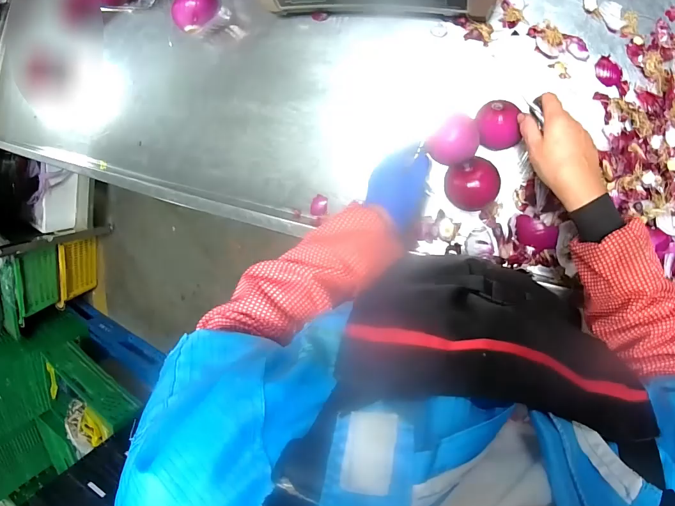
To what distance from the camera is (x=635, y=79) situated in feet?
1.242

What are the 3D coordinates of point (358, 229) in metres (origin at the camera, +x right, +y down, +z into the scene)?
(0.023, -0.025, 0.424)

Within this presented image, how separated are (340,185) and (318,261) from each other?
7.37 inches

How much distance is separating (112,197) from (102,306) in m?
0.598

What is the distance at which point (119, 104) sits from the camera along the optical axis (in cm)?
67.7

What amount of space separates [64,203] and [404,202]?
172.2 centimetres

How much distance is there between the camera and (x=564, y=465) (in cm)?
16.1

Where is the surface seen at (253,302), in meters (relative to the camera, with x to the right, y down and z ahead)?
(-0.083, 0.048, 0.380)

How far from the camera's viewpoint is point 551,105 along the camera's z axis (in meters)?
0.351

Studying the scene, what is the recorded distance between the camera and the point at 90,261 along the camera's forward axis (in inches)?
70.84

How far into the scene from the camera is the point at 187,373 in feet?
0.870

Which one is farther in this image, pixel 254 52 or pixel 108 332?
pixel 108 332

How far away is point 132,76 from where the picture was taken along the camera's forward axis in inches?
25.87

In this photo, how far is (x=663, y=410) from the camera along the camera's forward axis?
0.199m

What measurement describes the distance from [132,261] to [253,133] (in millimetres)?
1473

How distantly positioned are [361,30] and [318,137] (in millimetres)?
170

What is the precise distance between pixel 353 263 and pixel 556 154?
237 mm

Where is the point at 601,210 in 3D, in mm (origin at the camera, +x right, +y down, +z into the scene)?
(261, -40, 325)

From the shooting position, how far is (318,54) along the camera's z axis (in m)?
0.525
